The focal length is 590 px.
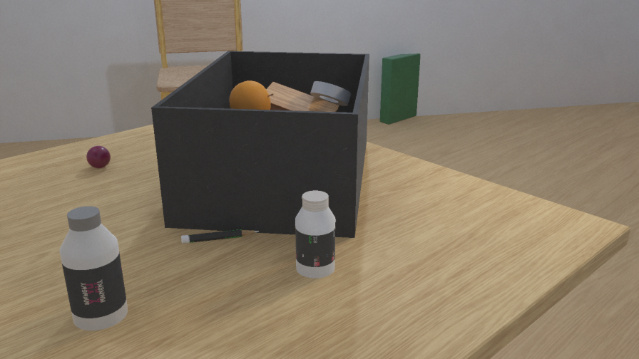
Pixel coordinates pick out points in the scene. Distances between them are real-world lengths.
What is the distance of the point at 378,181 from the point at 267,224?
0.242 meters

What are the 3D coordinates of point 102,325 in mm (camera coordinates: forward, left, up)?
(606, 221, -149)

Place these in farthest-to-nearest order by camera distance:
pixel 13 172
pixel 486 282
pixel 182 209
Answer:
pixel 13 172
pixel 182 209
pixel 486 282

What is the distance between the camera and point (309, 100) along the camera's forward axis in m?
0.976

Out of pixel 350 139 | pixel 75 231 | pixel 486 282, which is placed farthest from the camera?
pixel 350 139

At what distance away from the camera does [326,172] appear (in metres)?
0.755

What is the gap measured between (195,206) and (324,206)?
0.210m

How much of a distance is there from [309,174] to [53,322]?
33.7 cm

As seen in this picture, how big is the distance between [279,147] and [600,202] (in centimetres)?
226.7

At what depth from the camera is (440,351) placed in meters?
0.575

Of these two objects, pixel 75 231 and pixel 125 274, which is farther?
pixel 125 274

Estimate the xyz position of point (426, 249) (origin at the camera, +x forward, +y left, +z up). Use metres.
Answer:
(0.758, -0.137, -0.090)

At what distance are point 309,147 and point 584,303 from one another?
4.961 ft

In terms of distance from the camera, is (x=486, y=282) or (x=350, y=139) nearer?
(x=486, y=282)

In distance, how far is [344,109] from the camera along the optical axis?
110.6 centimetres

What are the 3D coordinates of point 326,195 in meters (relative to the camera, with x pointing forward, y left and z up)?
(0.681, -0.009, -0.018)

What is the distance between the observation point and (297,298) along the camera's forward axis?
25.88 inches

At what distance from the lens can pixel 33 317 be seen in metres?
0.626

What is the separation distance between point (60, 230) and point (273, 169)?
307 millimetres

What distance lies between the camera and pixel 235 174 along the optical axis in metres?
0.770

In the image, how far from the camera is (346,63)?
1072 mm

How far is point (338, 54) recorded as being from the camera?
42.05 inches
